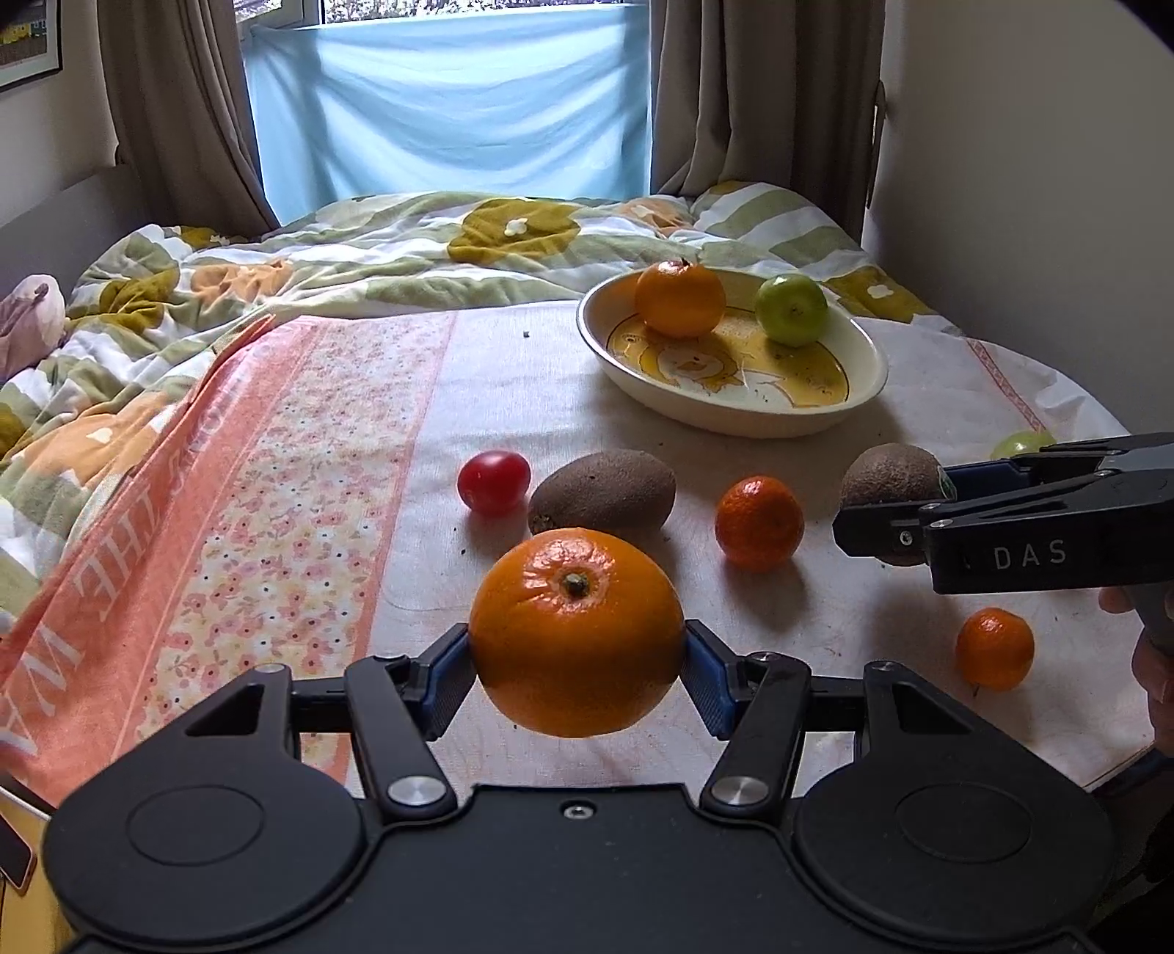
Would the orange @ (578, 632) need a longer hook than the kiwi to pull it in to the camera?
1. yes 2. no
2.
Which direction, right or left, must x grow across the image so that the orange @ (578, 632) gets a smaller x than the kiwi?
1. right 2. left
1.
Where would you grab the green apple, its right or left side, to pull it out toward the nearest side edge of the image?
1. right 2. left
1.
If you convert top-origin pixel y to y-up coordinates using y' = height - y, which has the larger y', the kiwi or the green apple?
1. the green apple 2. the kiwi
1.
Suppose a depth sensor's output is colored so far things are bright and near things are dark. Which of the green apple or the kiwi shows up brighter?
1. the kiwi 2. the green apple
2.
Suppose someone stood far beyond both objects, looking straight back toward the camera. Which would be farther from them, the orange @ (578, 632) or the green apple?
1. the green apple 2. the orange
2.
